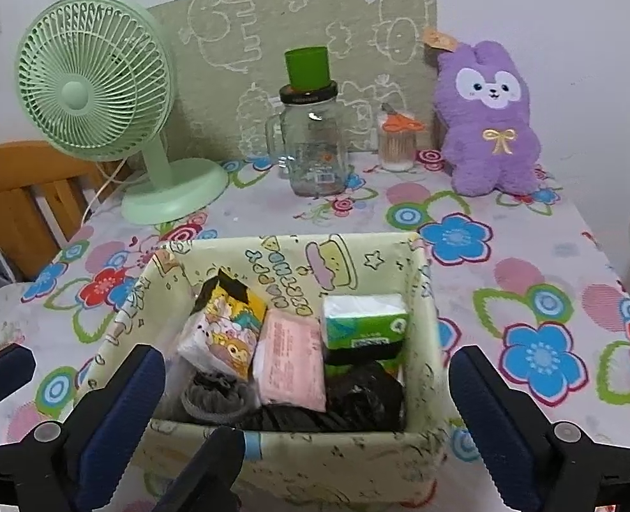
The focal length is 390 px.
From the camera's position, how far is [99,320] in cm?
37.0

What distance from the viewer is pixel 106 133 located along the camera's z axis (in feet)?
1.292

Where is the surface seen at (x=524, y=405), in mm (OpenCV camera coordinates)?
(51, 37, 81)

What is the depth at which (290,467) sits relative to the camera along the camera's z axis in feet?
0.553

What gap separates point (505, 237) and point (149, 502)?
0.417 meters

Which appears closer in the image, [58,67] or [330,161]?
[58,67]

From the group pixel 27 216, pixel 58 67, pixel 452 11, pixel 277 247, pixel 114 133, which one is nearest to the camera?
pixel 277 247

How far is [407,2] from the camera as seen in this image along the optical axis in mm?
456

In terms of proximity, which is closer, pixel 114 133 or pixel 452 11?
pixel 114 133

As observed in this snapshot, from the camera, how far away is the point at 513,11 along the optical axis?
0.435 meters

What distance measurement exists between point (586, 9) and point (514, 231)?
0.393m

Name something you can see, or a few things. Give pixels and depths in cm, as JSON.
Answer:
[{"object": "green fan", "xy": [96, 103], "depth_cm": 36.0}, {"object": "purple plush", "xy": [491, 126], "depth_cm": 43.2}]

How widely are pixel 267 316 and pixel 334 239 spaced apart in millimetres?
80

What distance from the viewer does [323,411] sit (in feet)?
0.737

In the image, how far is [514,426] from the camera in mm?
76

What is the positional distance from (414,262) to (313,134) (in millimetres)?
265

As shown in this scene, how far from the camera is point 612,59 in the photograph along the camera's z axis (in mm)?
438

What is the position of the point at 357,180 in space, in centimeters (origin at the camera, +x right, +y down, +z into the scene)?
(5.9, -10.2, 52.9)
